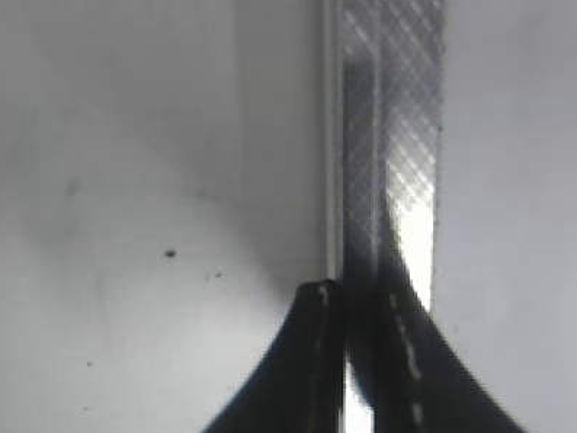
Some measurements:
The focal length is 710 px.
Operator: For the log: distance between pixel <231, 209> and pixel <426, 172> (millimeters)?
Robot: Around 31 mm.
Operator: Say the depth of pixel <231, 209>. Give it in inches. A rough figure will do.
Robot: It's about 4 in away.
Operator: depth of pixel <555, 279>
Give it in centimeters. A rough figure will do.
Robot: Estimated at 12 cm.
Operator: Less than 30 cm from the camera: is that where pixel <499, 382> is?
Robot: yes
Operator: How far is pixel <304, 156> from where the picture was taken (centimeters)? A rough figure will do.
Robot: Depth: 11 cm.
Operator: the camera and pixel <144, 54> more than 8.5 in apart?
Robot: no
